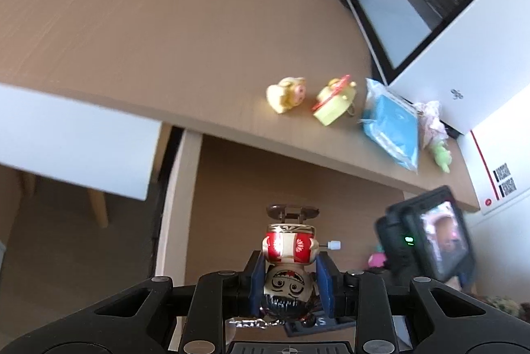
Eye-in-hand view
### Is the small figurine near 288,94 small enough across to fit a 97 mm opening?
Yes

